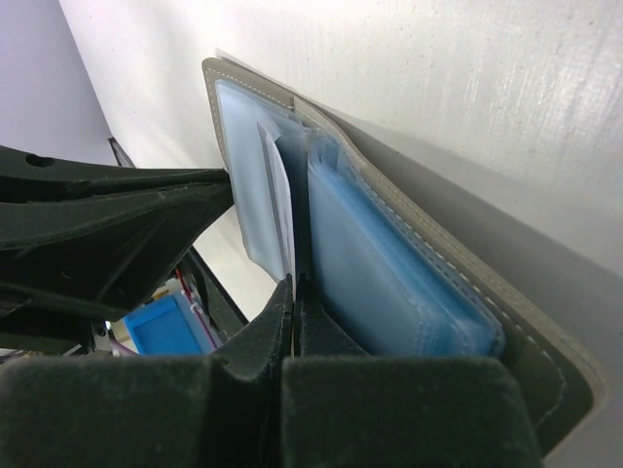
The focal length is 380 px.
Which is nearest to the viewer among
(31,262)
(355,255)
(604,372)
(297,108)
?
(604,372)

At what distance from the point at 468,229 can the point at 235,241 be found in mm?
185

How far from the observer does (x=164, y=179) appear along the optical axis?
174mm

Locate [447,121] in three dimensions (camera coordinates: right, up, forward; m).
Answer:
(0.026, 0.023, 0.075)

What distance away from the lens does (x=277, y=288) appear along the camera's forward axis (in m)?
0.131

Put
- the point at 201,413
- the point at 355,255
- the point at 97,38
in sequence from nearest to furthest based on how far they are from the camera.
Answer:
the point at 201,413, the point at 355,255, the point at 97,38

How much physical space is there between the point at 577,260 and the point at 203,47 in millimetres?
156

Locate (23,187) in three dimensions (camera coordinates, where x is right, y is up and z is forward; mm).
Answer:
(-113, 19, 147)

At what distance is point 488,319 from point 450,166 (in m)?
0.031

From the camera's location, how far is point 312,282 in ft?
0.434

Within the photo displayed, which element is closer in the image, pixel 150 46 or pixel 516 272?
pixel 516 272

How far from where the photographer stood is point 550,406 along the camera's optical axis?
0.234 feet

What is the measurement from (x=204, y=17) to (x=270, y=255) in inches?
3.93

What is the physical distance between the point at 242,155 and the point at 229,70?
3.2 centimetres

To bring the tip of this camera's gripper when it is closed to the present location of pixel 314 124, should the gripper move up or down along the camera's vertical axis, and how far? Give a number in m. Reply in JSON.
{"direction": "up", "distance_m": 0.052}

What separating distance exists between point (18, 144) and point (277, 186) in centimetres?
65.1

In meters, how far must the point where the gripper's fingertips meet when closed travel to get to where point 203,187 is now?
0.068

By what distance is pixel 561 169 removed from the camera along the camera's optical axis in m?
0.061

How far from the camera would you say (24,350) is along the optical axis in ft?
0.516

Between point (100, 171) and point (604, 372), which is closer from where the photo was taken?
point (604, 372)

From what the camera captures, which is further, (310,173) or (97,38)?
(97,38)

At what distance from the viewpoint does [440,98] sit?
75 millimetres

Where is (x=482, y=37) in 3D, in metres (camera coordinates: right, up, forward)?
(0.028, 0.033, 0.063)

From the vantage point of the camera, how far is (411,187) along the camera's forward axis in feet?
0.300

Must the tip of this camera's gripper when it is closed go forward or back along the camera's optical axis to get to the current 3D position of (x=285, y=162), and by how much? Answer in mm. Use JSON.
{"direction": "back", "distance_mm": 26}

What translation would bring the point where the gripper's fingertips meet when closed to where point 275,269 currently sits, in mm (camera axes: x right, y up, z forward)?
(-11, 4, 25)

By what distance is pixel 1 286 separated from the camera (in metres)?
0.135
